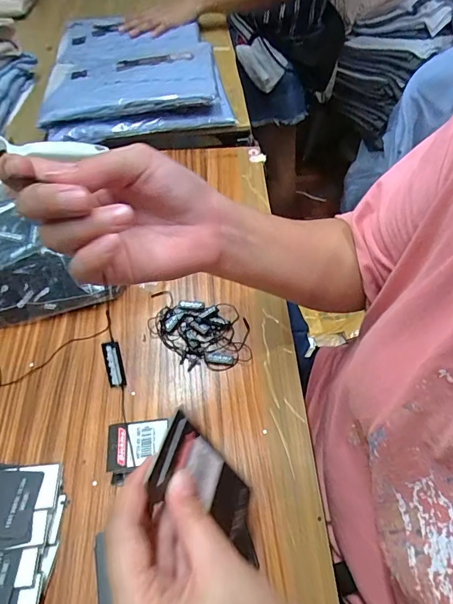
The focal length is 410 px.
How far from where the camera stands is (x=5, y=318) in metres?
0.416

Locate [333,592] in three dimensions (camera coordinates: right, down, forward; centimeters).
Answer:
(7.6, 20.5, 28.7)

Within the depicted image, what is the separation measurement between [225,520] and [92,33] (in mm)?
849

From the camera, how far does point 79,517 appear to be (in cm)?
31.8

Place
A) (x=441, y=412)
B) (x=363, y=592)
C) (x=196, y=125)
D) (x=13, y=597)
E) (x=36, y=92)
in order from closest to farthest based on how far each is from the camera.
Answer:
(x=441, y=412) → (x=13, y=597) → (x=363, y=592) → (x=196, y=125) → (x=36, y=92)

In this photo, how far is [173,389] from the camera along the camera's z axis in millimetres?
385

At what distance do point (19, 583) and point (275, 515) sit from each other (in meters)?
0.188

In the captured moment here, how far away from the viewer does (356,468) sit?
32.4cm

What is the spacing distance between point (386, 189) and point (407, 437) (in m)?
0.189

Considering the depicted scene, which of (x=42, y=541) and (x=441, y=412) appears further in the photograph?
(x=42, y=541)

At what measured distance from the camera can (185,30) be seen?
0.741 metres

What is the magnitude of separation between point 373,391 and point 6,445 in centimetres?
30.6

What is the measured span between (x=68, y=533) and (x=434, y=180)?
364 millimetres

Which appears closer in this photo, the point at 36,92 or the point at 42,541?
the point at 42,541

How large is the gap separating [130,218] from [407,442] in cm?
20.6

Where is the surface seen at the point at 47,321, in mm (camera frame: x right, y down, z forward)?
(-186, 20, 423)

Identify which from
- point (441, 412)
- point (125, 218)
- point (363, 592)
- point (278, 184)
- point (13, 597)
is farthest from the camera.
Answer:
point (278, 184)

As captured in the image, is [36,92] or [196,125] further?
[36,92]

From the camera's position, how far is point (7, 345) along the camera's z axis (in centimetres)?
41.3

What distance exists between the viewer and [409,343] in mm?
248

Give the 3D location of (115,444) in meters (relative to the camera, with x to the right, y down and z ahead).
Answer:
(-0.090, 0.116, 0.331)

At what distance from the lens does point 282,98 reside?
3.484ft

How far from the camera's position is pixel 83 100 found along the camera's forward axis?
568 mm
